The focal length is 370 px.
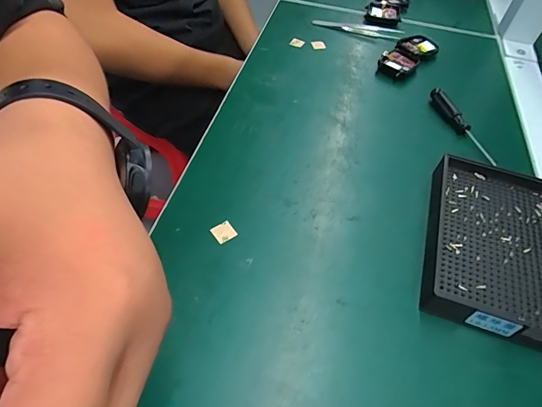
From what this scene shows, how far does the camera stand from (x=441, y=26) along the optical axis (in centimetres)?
50.7

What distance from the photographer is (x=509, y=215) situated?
28.3cm

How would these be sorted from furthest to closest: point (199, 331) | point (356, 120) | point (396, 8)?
point (396, 8) → point (356, 120) → point (199, 331)

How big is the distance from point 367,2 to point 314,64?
0.169 metres

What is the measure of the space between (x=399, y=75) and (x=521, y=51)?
18.6cm

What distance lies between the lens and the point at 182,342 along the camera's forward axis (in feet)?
0.731

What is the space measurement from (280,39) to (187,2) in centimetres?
32.1

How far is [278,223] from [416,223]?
108mm

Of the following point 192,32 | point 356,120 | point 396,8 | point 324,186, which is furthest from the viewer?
point 192,32

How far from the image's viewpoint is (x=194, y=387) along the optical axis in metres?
0.210

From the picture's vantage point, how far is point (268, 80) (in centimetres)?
40.0

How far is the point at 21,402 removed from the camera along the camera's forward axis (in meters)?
0.088

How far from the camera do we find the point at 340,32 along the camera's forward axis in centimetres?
47.7

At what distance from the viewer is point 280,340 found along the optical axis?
0.737 ft

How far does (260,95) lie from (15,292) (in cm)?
32.0

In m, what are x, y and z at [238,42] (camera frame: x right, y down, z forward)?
(-0.075, -0.373, 0.860)

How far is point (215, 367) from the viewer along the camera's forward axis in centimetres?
21.5

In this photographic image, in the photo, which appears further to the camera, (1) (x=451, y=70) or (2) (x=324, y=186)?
(1) (x=451, y=70)

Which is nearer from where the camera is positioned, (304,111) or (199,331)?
(199,331)

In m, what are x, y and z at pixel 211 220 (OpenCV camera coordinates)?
(-0.045, 0.013, 0.280)

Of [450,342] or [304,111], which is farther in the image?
[304,111]

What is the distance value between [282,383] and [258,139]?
0.210 meters

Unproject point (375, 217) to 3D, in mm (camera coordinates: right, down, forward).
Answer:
(82, 11, 292)
